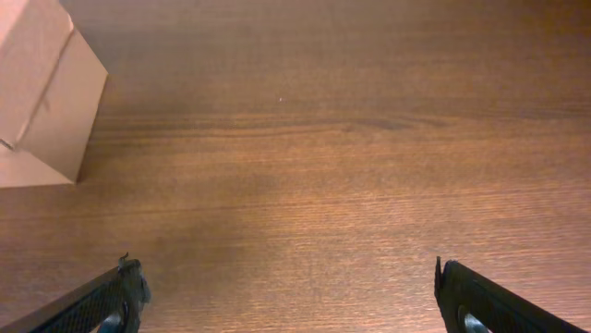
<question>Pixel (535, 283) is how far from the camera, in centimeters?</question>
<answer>22.7 centimeters from the camera.</answer>
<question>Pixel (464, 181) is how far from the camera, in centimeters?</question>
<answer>26.8 centimeters from the camera.</answer>
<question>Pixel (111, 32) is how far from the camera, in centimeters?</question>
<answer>35.7 centimeters from the camera.</answer>
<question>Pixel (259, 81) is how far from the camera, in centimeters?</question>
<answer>32.2 centimeters from the camera.</answer>
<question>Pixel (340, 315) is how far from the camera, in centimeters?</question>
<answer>21.5 centimeters from the camera.</answer>
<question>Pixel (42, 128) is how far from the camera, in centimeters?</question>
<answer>22.5 centimeters from the camera.</answer>
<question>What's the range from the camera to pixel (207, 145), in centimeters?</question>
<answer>Maybe 28.2 centimeters.</answer>
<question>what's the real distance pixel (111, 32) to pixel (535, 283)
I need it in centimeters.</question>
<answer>They're about 49.2 centimeters apart.</answer>
